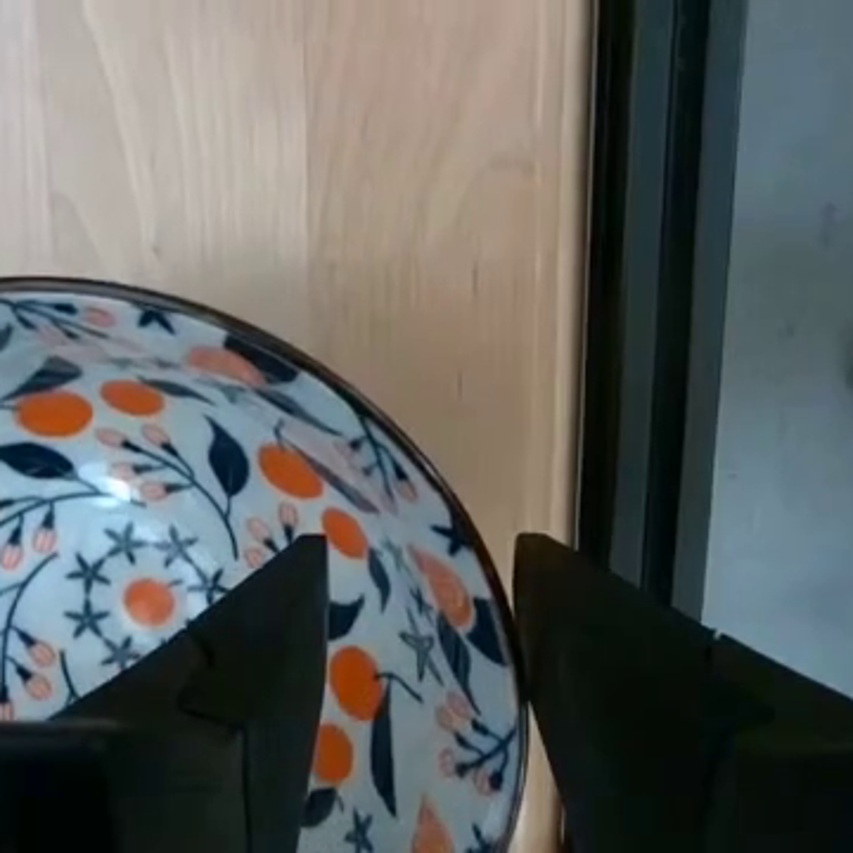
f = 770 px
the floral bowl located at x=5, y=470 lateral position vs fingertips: left by 0.072 m
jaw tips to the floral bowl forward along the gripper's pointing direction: 0.040 m
